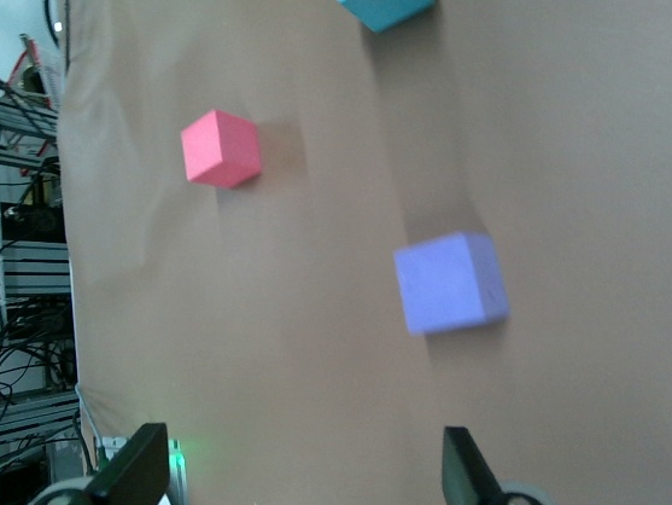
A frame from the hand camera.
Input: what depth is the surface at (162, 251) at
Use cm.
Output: 64
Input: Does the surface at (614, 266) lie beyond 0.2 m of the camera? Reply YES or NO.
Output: YES
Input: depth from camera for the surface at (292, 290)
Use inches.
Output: 20
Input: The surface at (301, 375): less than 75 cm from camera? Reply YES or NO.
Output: YES
